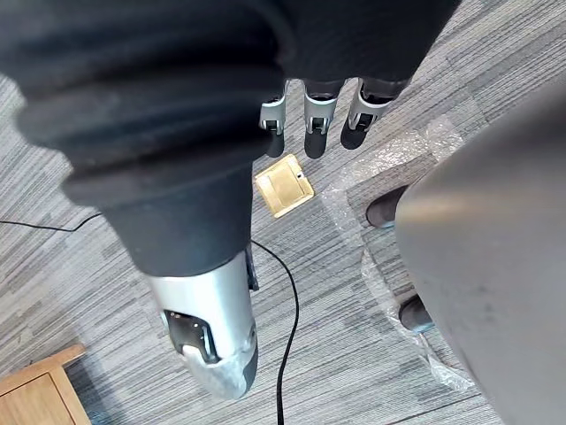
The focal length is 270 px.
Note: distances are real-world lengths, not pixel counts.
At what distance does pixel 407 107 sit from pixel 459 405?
653 millimetres

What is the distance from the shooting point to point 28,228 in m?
0.921

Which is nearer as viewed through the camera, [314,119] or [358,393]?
[314,119]

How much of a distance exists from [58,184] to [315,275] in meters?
0.876

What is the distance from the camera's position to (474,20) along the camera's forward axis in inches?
20.77

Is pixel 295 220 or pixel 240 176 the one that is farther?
pixel 295 220

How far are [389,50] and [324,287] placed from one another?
0.607 m

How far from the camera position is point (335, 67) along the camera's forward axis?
6.7cm

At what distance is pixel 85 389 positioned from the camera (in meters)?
0.871

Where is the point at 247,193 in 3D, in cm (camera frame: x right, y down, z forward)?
(-0.7, -0.7, 6.5)

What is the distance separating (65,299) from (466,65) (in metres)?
1.281

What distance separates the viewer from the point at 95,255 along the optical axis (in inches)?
32.72

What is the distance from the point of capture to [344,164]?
0.608m

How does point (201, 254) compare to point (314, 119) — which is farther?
point (314, 119)

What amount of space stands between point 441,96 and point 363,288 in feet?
1.449

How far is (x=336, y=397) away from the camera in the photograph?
63.1cm

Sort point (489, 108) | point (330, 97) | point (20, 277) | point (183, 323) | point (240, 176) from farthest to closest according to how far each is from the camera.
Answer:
point (20, 277) → point (489, 108) → point (330, 97) → point (183, 323) → point (240, 176)

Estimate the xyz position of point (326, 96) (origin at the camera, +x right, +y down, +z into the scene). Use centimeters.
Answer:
(2.6, -6.4, 13.6)

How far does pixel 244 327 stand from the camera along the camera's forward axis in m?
0.097

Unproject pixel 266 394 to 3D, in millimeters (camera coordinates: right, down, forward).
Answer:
(-23, 446, 681)

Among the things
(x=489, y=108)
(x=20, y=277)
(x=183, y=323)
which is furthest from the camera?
(x=20, y=277)

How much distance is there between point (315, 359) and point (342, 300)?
165 millimetres

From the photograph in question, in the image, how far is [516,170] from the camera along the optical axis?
150 mm
